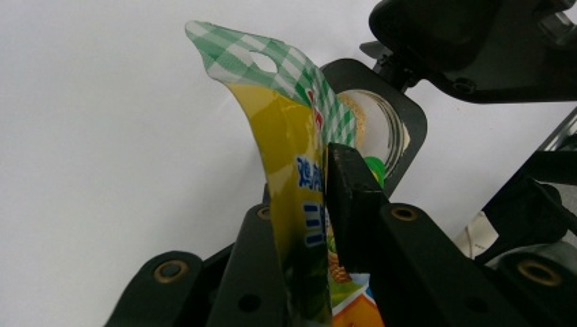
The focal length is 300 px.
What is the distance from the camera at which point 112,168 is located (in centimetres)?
21.5

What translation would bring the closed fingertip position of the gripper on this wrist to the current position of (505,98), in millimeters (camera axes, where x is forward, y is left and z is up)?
(21, -89, 31)

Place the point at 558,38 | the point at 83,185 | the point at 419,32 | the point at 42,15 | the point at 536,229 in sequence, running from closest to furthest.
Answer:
1. the point at 558,38
2. the point at 419,32
3. the point at 42,15
4. the point at 83,185
5. the point at 536,229

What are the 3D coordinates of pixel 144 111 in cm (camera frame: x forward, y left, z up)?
(21.1, 10.3, 3.8)

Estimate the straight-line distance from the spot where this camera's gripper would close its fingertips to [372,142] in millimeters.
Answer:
97

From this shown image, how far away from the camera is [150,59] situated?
0.20 meters

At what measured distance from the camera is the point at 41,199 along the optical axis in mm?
209

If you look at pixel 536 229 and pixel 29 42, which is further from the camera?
pixel 536 229

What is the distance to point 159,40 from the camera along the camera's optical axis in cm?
20.3

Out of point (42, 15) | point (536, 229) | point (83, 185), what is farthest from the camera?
point (536, 229)

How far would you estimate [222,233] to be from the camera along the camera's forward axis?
244 millimetres

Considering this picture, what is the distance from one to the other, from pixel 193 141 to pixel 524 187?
405mm

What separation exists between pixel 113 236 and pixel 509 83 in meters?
0.27

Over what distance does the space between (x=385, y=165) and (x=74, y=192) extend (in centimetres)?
21.8

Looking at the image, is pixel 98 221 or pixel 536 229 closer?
pixel 98 221

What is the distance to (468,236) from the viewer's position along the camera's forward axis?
1.022 ft

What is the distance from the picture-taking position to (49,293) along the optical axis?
0.743 feet

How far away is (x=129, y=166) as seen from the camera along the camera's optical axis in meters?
0.22

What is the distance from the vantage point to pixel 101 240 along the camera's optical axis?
0.738 ft

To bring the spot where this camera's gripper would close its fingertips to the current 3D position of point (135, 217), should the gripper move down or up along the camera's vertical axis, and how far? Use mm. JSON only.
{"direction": "down", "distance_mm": 39}

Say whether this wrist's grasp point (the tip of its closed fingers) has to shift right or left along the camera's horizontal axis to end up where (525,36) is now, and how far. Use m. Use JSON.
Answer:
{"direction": "right", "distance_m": 0.068}

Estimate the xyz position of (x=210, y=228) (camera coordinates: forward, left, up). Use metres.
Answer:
(0.241, 0.064, -0.053)

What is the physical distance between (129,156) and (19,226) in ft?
0.30

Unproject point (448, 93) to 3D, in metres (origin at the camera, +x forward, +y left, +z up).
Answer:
(0.154, -0.084, 0.037)

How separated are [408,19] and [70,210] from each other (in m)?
0.25
